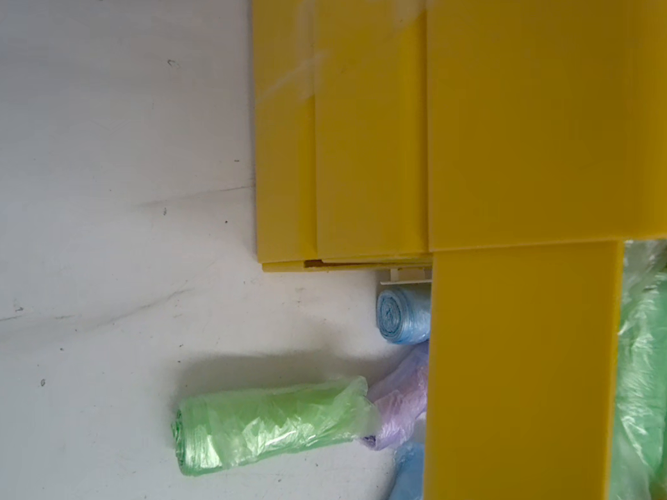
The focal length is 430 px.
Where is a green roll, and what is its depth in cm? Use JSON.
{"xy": [232, 426], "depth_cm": 23.3}
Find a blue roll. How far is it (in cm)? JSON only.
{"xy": [402, 306], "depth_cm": 29.7}
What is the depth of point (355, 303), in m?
0.31
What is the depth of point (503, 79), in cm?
11.4
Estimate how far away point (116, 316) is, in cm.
22.7
